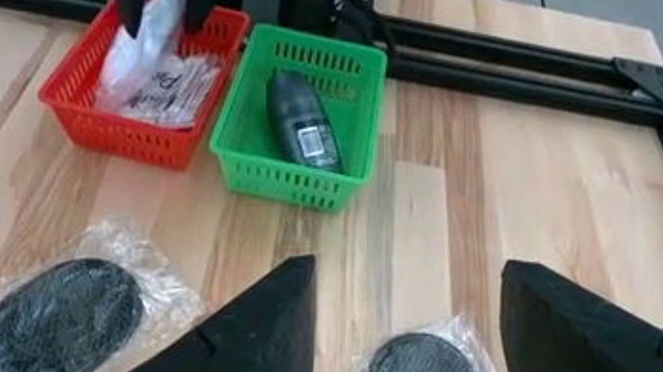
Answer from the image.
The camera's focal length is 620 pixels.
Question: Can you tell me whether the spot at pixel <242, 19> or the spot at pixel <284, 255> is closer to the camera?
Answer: the spot at pixel <284, 255>

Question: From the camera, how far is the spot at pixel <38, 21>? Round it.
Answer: about 56 cm

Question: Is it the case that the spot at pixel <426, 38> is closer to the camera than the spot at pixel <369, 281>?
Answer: nope

